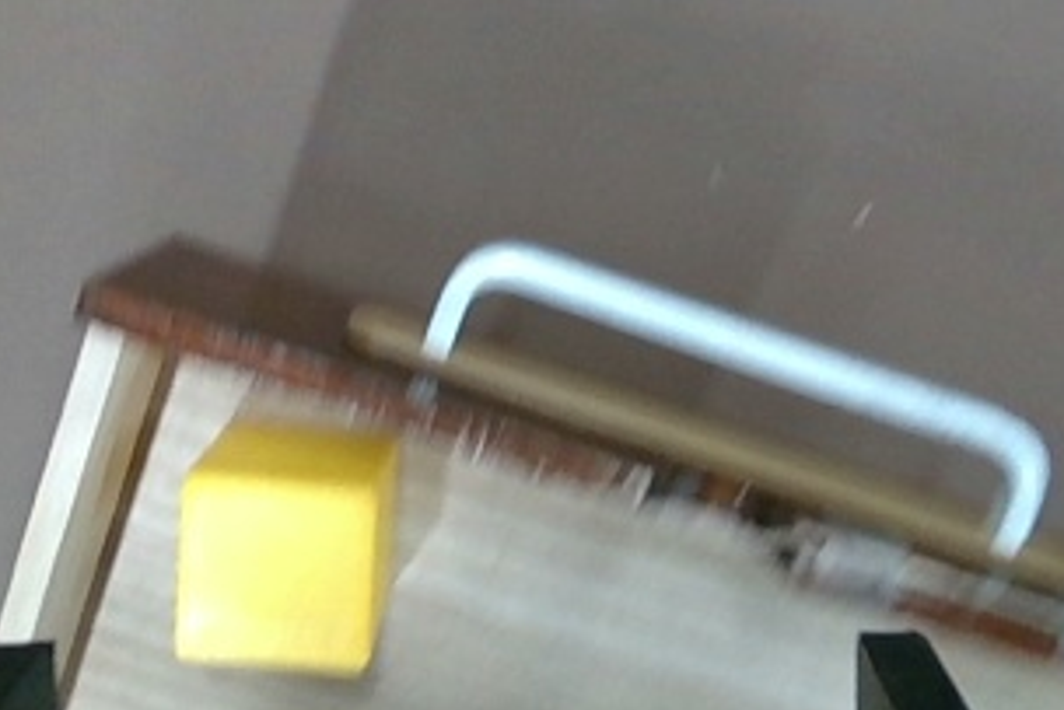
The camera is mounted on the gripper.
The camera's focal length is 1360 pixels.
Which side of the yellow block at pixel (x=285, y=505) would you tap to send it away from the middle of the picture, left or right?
right

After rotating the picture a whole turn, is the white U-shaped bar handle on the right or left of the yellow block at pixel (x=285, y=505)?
right

